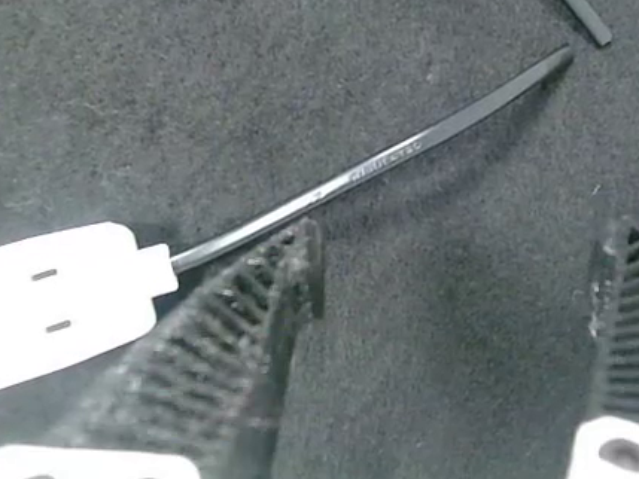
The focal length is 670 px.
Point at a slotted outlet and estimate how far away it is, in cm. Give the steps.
Pixel: (30, 311)
Edges: (16, 243), (52, 370)
Span in the image = √((52 − 16)² + (370 − 243)²) = 132 px
Actual span ≈ 3.0 cm
Distance = focal length × actual span / span in the image = 670 × 3.0 / 132 = 15.2 cm
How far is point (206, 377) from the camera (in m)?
0.095
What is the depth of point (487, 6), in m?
0.194
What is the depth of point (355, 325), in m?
0.174
